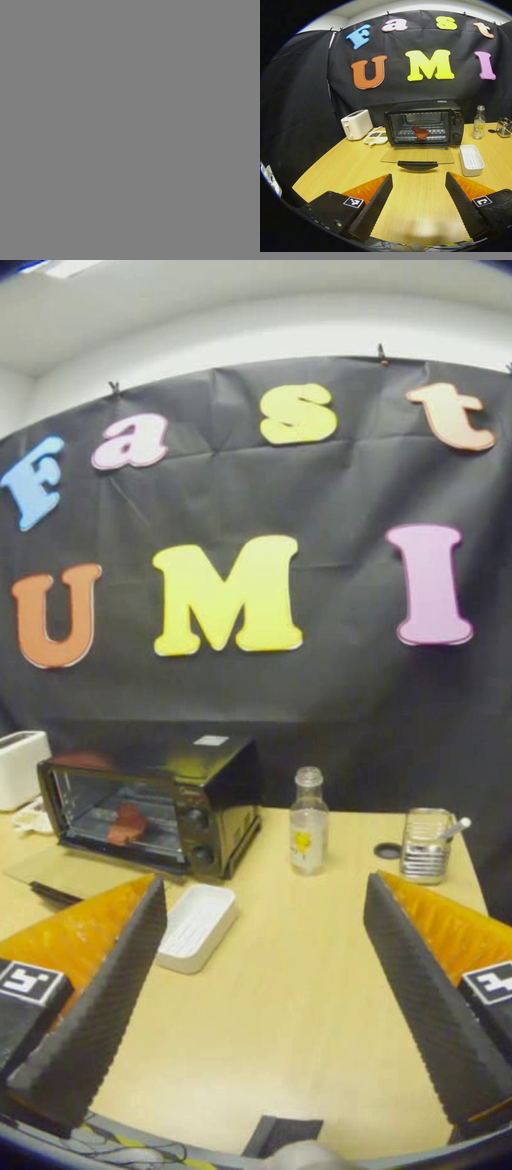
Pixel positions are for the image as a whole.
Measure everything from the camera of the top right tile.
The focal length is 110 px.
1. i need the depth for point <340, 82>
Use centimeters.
83.5 centimeters.
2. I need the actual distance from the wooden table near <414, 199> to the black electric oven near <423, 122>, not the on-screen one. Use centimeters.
50.6 centimeters.
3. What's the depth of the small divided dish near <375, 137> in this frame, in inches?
25.3 inches.
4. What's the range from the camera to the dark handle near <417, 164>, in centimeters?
32.1 centimeters.
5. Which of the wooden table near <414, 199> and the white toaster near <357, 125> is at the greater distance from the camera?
The white toaster.
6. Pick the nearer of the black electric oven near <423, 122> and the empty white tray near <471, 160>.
The empty white tray.
